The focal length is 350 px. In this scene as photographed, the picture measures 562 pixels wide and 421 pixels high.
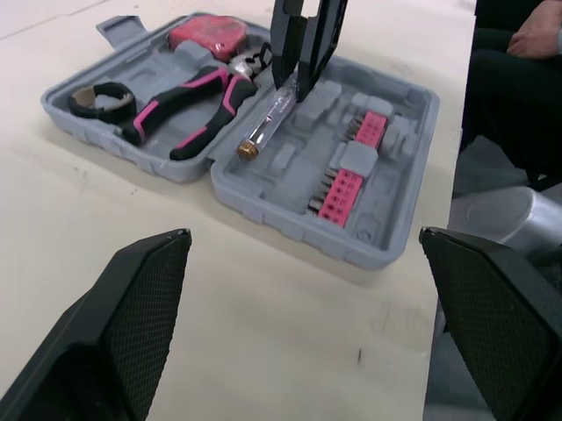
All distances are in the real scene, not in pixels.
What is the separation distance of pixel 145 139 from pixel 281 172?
0.091 m

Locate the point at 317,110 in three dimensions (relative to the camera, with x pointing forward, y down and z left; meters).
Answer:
(0.262, -0.075, -0.029)

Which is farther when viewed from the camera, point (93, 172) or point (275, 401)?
point (93, 172)

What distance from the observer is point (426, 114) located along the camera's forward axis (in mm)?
282

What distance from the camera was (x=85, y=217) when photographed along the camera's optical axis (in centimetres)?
19.4

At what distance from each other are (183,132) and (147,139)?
0.081ft

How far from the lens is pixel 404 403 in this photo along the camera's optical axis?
157 millimetres

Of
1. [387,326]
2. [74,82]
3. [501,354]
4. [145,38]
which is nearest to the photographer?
[501,354]

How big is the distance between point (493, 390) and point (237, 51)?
31.1 centimetres

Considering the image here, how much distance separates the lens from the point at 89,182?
0.209 meters

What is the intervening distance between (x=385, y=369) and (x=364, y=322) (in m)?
0.024

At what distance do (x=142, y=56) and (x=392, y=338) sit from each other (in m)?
0.277

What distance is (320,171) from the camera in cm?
23.0

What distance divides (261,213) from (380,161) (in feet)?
0.338

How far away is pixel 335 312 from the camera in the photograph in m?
0.178

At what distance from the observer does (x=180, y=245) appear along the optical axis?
0.091m

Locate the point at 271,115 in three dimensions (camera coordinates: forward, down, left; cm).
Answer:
(22.1, -6.0, 0.5)

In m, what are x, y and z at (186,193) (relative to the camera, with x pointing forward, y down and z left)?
(0.213, -0.010, 0.057)

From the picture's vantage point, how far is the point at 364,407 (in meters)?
0.153

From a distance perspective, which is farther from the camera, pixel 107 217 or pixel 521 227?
pixel 521 227

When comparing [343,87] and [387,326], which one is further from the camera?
[343,87]

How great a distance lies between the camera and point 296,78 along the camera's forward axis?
23.0 cm

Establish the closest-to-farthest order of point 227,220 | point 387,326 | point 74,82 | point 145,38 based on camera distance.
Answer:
point 387,326 < point 227,220 < point 74,82 < point 145,38
